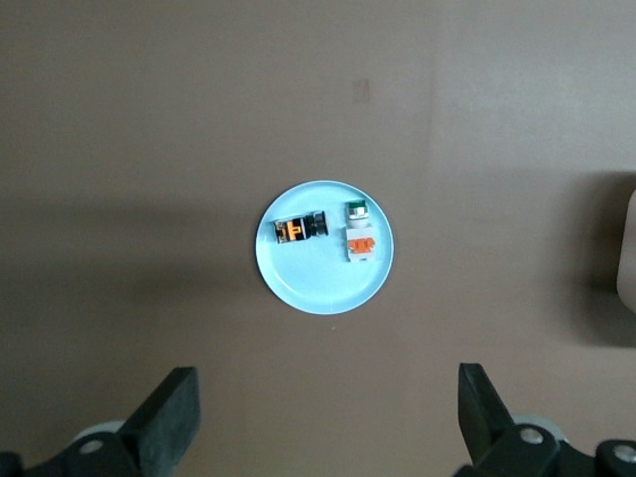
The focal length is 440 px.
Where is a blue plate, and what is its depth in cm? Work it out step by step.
Position in the image: (321, 288)
Endpoints: (276, 199), (372, 296)
Apparent span = sqrt((372 - 276)^2 + (296 - 199)^2) = 136 px
True span ≈ 18.7 cm
Depth = focal length * true span / apparent span = 440 * 18.7 / 136 = 60.5 cm
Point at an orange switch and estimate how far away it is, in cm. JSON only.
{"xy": [298, 231], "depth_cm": 58.6}
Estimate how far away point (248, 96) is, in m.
0.579
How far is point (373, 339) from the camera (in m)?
0.633
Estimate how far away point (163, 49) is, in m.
0.568
